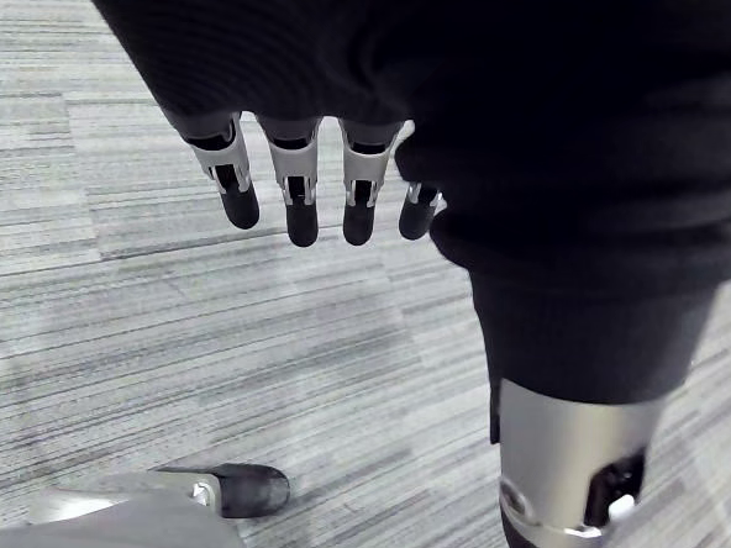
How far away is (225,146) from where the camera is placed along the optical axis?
12.3 cm

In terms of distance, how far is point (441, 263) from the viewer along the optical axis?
2.583 feet

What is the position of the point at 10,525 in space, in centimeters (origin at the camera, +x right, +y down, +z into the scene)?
(-42.1, 29.8, 43.3)

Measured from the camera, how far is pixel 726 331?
1.039m

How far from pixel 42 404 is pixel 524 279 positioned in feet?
2.062

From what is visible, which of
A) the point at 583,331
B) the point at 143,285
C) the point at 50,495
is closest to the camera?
the point at 583,331

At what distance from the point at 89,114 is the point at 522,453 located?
2.593 ft

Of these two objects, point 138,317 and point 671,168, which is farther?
point 138,317

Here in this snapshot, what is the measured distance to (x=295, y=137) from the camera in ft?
0.360

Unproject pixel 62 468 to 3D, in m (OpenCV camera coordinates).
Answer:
(-0.382, 0.246, 0.470)

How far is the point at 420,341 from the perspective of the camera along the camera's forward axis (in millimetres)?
695

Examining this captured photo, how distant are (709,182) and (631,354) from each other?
4.4cm

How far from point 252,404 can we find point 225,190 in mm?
486

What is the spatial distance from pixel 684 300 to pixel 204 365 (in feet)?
1.944

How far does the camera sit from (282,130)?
0.319 ft

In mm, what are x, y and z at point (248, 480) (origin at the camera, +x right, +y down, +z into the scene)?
(-158, 280, 498)

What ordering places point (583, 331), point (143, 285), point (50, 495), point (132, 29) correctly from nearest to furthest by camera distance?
1. point (132, 29)
2. point (583, 331)
3. point (50, 495)
4. point (143, 285)

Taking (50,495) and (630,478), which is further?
(50,495)

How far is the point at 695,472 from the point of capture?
2.610ft

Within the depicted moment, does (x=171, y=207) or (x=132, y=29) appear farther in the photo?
(x=171, y=207)

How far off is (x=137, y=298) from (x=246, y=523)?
1.192 feet

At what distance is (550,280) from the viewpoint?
0.083 m

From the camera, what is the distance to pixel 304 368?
60.8 cm
